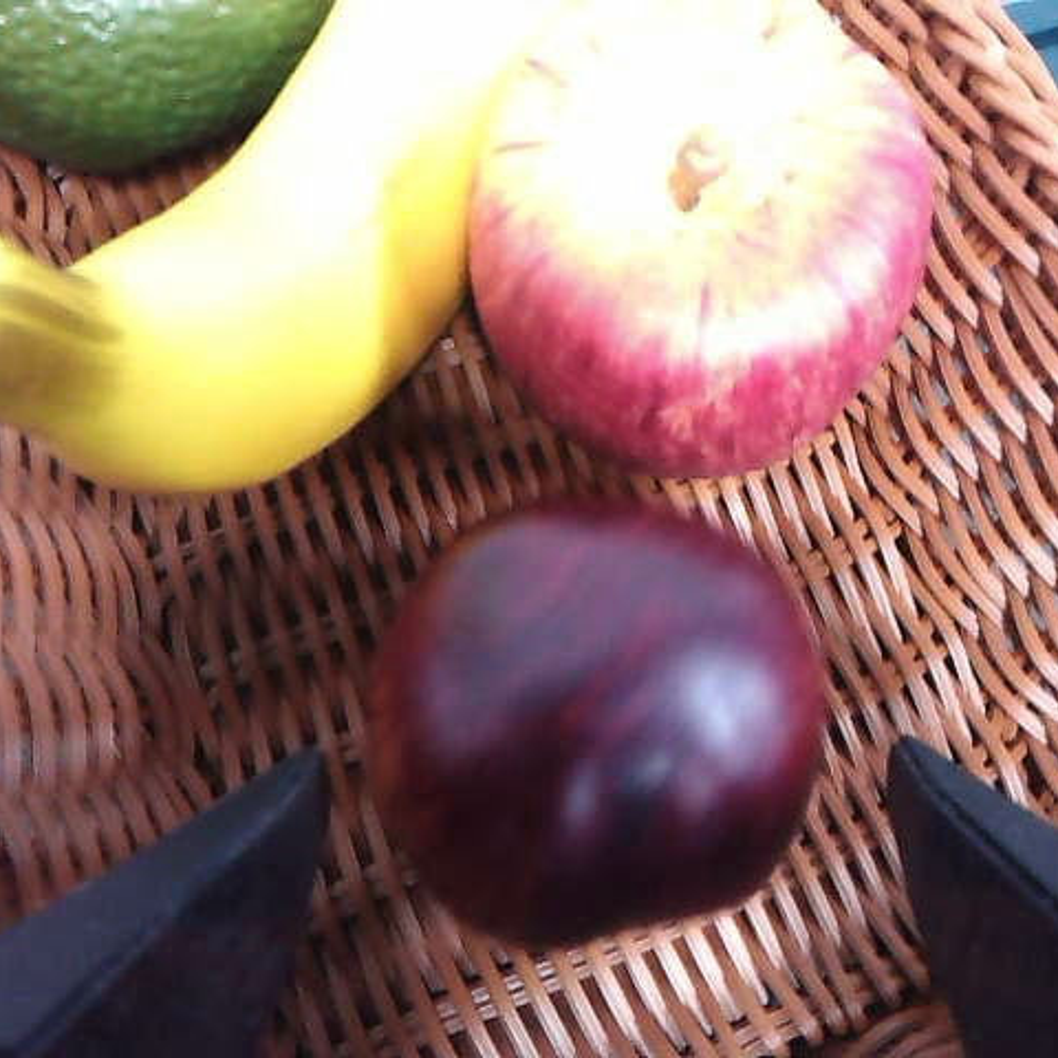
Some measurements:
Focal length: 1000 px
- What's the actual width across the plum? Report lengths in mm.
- 58mm
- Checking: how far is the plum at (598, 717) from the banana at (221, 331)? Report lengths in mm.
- 68mm
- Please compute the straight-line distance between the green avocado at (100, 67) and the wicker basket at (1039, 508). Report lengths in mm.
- 169mm
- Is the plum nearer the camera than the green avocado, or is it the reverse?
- the plum
